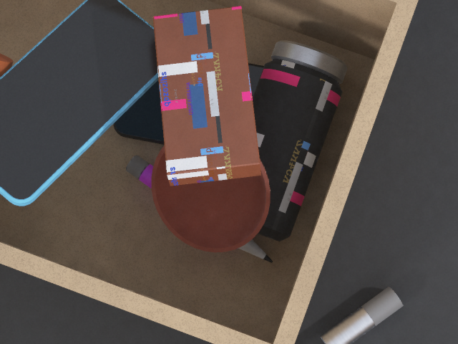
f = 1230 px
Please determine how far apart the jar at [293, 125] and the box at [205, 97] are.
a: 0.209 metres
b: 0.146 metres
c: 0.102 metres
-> c: 0.102 metres
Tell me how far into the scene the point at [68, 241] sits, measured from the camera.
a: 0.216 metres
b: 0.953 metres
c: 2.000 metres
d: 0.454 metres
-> b: 0.953 metres
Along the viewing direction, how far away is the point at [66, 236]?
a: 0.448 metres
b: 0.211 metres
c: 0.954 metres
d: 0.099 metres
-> c: 0.954 metres
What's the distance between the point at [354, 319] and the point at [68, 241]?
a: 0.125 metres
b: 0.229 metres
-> b: 0.229 metres
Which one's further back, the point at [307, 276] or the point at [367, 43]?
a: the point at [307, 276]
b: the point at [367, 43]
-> b: the point at [367, 43]
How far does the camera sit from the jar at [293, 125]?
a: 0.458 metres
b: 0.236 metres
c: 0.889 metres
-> c: 0.889 metres
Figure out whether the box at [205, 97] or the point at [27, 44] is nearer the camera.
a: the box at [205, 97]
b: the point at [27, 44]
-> a: the box at [205, 97]
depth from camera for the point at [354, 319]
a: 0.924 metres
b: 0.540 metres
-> a: 0.924 metres
